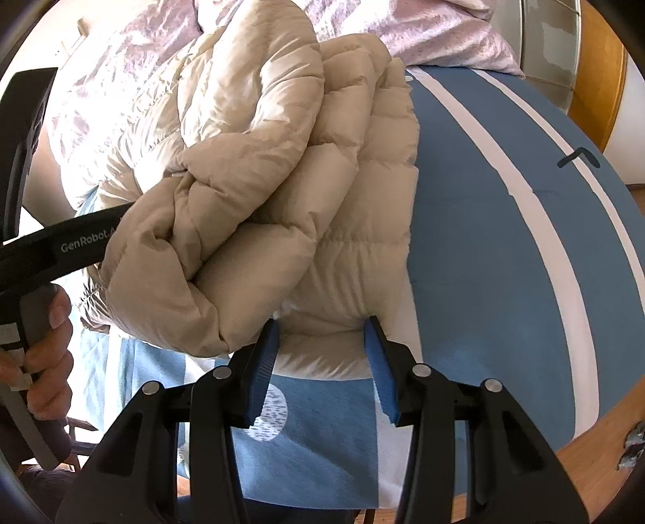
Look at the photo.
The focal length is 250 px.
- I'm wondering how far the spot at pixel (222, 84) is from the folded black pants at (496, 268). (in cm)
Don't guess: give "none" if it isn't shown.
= none
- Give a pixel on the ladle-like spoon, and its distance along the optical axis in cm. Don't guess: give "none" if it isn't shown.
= none
